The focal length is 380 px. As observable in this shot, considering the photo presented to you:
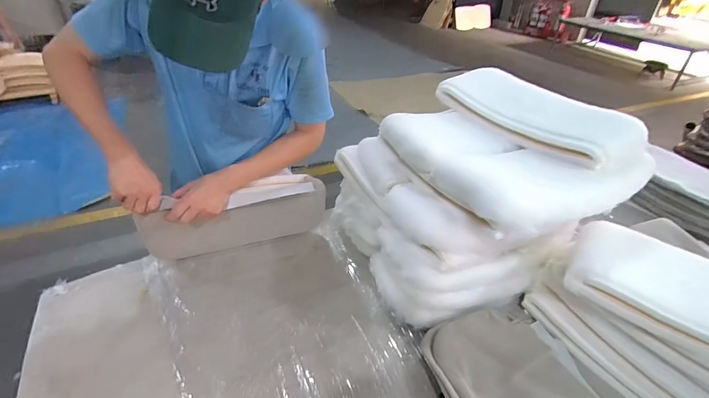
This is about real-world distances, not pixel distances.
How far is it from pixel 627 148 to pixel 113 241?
2.304 m

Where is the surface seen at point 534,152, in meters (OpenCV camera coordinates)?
(0.404, -0.104, 0.844)

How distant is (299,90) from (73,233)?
1812 millimetres

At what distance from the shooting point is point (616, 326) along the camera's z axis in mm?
719

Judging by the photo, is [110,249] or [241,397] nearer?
[241,397]

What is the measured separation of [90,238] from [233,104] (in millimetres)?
1701

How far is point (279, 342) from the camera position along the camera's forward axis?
808mm

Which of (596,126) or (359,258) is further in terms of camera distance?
(359,258)

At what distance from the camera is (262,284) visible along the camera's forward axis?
3.131 ft

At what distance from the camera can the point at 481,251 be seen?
79.8 centimetres

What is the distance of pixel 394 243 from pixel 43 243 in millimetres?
2022

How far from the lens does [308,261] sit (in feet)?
3.355

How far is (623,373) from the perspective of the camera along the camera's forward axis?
0.730 m

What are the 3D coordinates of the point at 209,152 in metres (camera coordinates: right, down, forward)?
(-0.354, -0.113, 0.921)

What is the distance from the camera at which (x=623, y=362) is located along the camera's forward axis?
0.728 m

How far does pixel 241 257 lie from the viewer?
40.51 inches

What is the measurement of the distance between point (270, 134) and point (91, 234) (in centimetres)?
164.8

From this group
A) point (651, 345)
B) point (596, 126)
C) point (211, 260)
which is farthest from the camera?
point (211, 260)

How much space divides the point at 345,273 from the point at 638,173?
685 mm

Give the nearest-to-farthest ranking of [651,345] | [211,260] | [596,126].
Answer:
[651,345]
[596,126]
[211,260]

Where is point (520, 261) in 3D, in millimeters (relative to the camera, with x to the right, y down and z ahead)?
(363, 137, 825)

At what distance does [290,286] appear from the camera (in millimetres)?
950

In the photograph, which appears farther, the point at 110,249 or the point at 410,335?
the point at 110,249
